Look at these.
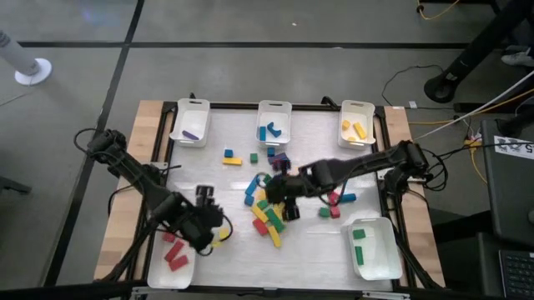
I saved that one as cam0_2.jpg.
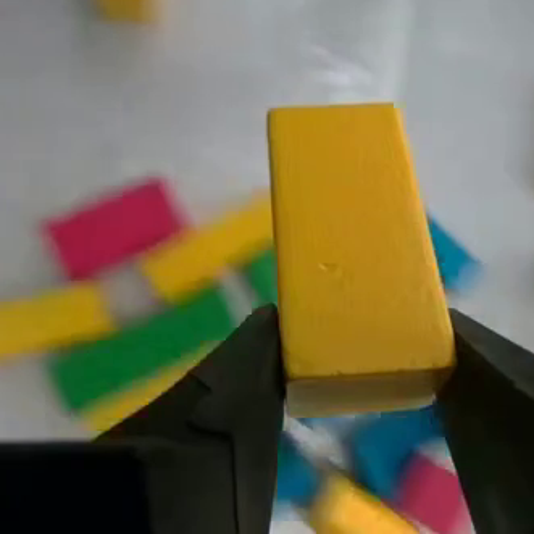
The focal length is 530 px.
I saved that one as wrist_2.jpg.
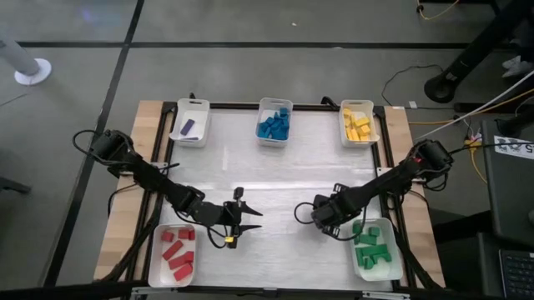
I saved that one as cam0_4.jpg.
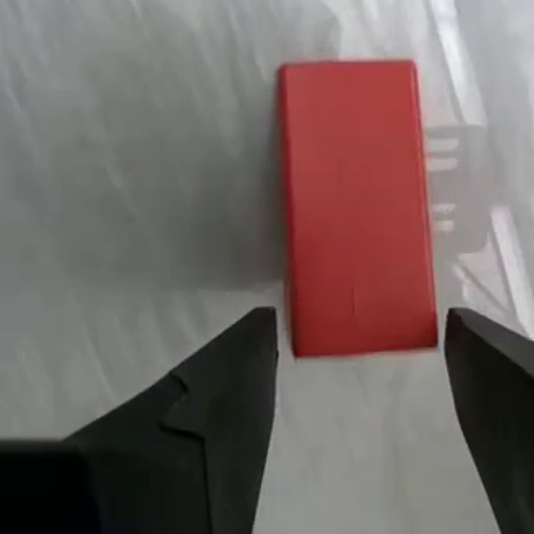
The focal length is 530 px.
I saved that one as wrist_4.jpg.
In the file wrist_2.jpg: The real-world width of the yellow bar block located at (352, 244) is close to 29 millimetres.
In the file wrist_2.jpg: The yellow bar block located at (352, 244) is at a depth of 97 millimetres.
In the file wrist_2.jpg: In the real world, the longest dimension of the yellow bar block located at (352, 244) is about 63 millimetres.
